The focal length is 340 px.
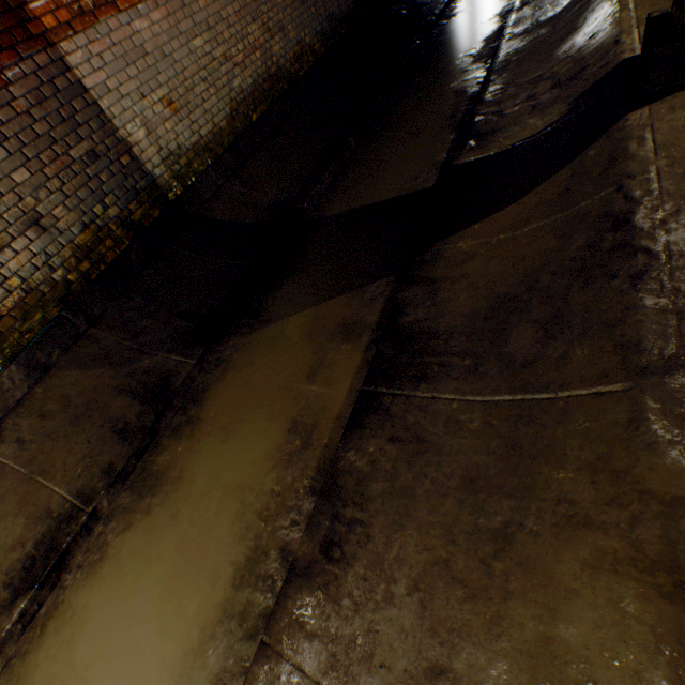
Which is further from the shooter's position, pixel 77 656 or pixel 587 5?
pixel 587 5

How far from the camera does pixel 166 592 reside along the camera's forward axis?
1911 millimetres

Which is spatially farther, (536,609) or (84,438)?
(84,438)

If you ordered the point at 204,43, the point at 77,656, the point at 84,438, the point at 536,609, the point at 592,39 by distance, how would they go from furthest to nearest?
the point at 204,43
the point at 592,39
the point at 84,438
the point at 77,656
the point at 536,609

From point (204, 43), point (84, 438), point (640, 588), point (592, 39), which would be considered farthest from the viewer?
point (204, 43)

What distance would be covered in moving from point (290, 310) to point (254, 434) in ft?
3.83

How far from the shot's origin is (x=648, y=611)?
869mm

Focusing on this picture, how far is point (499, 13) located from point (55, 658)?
9.72 meters

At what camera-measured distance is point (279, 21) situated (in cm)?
550

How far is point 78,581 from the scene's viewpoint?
7.18 ft

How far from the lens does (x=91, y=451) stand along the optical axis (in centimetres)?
272

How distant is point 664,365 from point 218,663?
2241 mm

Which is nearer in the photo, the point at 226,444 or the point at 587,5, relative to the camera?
the point at 226,444

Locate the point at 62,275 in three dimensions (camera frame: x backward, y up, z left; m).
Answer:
(-3.34, 0.65, 2.73)

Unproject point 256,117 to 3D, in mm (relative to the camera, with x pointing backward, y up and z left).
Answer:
(-5238, 3446, 1318)

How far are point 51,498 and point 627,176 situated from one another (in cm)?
426

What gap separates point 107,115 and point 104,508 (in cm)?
380

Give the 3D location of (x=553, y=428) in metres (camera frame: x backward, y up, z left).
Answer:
(-1.34, -0.34, -0.83)

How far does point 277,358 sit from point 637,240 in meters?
2.28

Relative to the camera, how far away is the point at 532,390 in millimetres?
1503

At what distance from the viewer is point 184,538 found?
2.07m

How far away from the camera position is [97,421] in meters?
2.89

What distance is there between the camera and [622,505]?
103 cm
